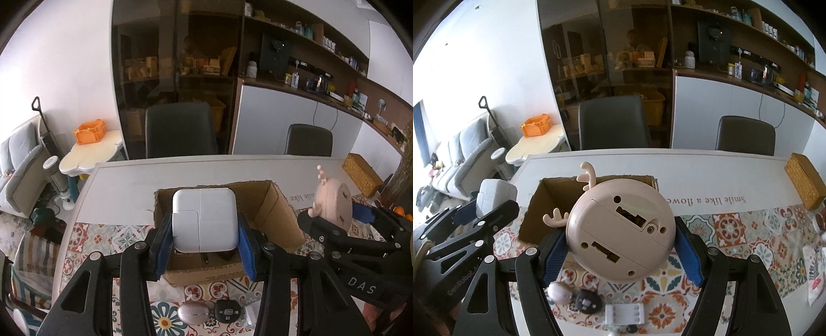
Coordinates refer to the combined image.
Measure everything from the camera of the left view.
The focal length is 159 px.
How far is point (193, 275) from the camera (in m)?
0.189
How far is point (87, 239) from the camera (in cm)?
32.0
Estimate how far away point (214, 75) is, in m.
0.916
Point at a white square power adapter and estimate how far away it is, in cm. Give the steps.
Location: (205, 219)
Edges: (171, 222), (237, 219)
Apparent size = √((237 - 171)² + (222 - 219)²) = 66 px
Actual size ≈ 4.2 cm
Depth = focal length × actual size / apparent size = 159 × 4.2 / 66 = 10.1 cm
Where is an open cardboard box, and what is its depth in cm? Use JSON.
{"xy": [273, 214], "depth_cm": 30.6}
